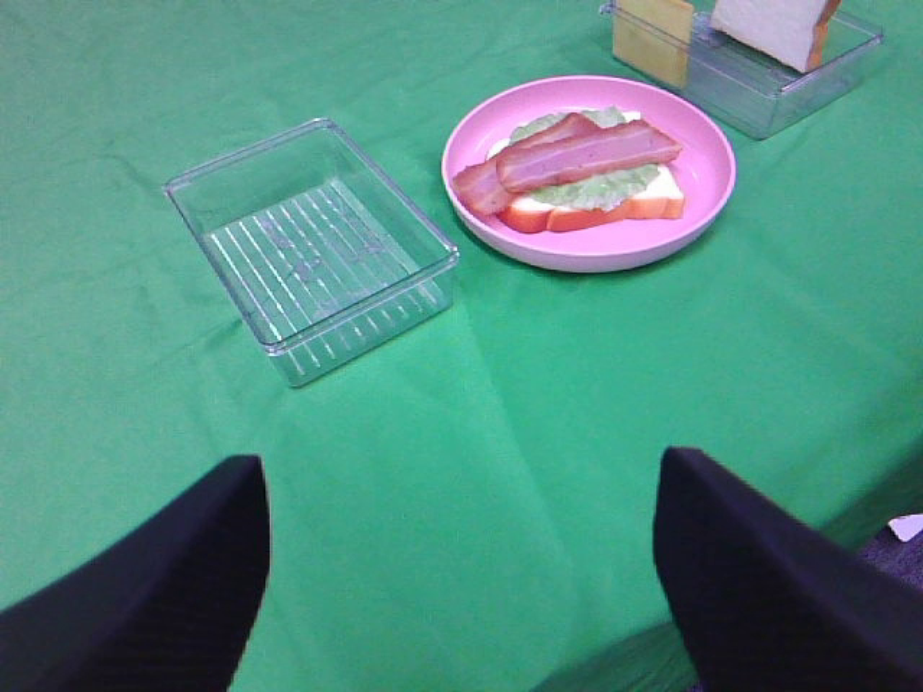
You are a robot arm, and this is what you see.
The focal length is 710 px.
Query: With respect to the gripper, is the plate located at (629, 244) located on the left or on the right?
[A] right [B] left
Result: [A] right
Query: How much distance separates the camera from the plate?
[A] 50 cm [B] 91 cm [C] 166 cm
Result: [A] 50 cm
